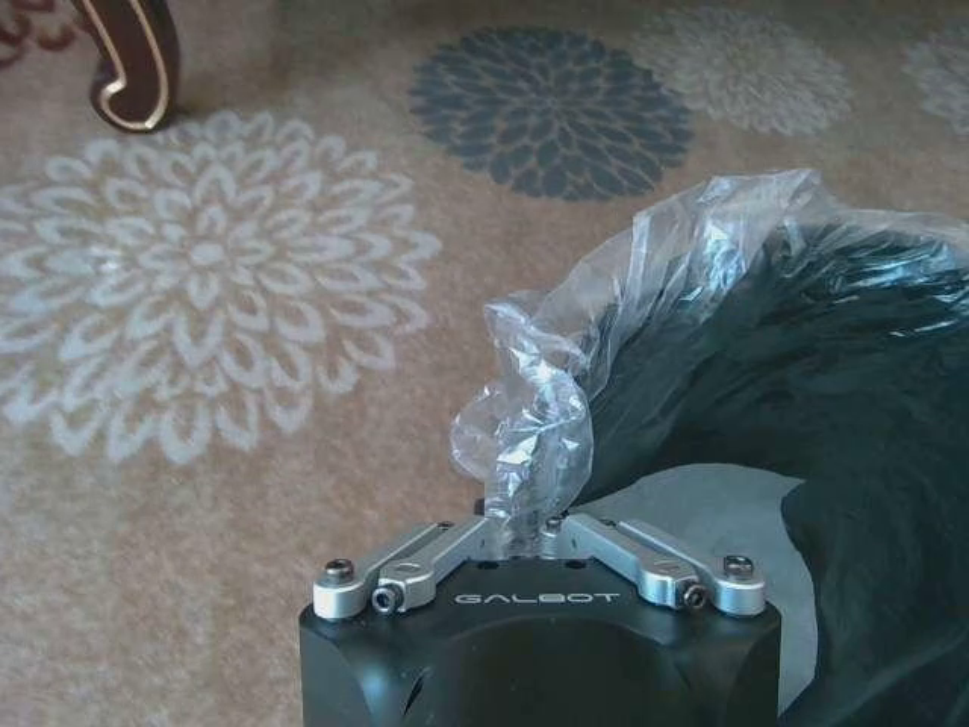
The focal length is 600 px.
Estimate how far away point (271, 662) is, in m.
0.40
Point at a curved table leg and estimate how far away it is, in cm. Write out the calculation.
Location: (137, 82)
Edges: (99, 68), (178, 53)
Apparent size = sqrt((178 - 99)^2 + (68 - 53)^2) = 80 px
Physical size: about 8.2 cm
Depth = focal length * physical size / apparent size = 600 * 8.2 / 80 = 61.5 cm
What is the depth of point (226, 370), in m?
0.52
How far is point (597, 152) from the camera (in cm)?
74.1
